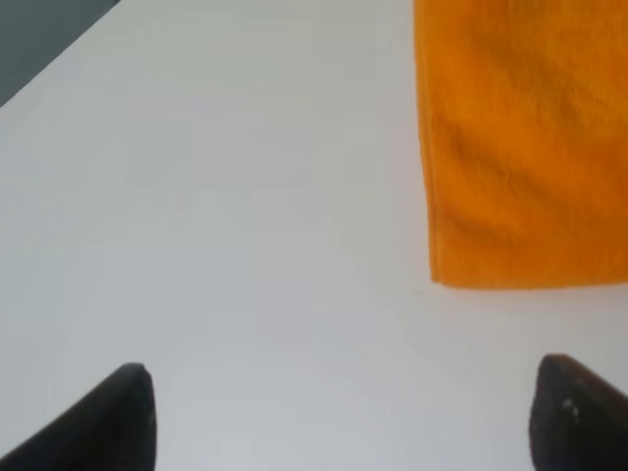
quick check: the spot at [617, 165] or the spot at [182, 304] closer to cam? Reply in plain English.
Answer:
Of the spot at [617, 165] and the spot at [182, 304], the one in front from the camera's view is the spot at [617, 165].
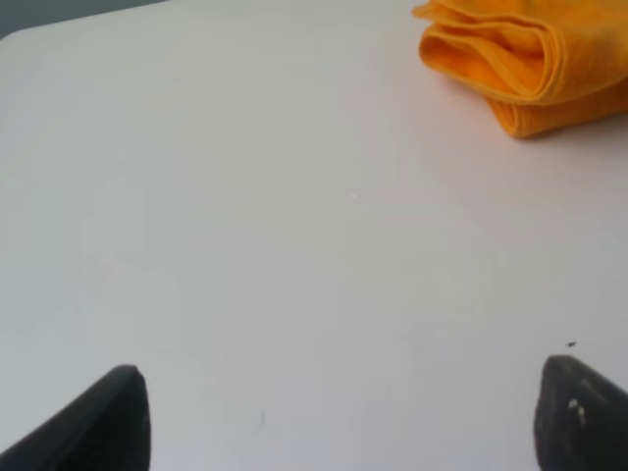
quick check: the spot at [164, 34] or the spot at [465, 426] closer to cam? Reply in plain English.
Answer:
Of the spot at [164, 34] and the spot at [465, 426], the one in front from the camera's view is the spot at [465, 426].
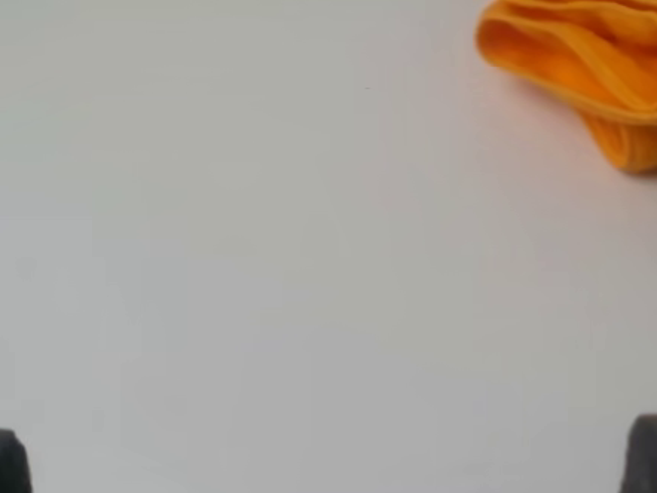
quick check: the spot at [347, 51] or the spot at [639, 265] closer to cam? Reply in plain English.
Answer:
Of the spot at [347, 51] and the spot at [639, 265], the one in front from the camera's view is the spot at [639, 265].
